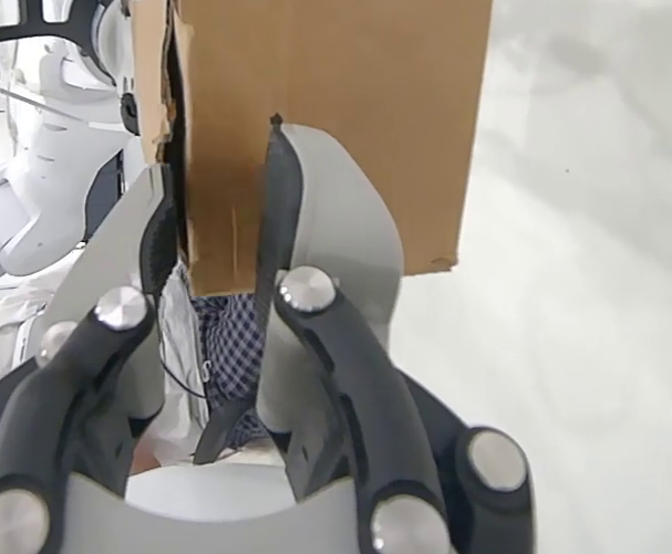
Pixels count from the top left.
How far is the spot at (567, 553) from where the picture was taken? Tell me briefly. 287 mm or so.
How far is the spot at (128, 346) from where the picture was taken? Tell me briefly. 79 mm or so.
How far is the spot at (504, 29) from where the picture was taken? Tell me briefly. 238 mm or so.
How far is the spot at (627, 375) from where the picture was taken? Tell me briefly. 231 mm or so.
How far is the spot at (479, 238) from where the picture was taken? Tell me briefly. 291 mm or so.
